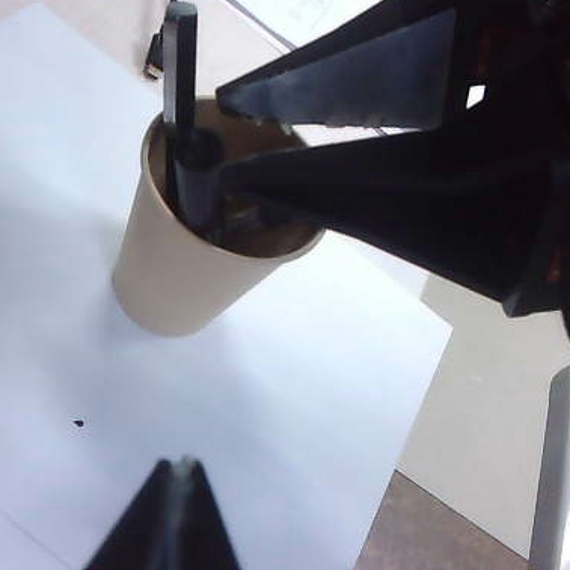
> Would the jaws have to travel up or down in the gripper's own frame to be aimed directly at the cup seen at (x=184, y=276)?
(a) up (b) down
(b)
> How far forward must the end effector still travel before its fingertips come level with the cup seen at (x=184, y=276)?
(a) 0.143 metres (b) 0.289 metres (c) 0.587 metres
(a)
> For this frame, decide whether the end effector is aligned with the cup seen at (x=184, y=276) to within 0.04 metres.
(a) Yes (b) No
(b)
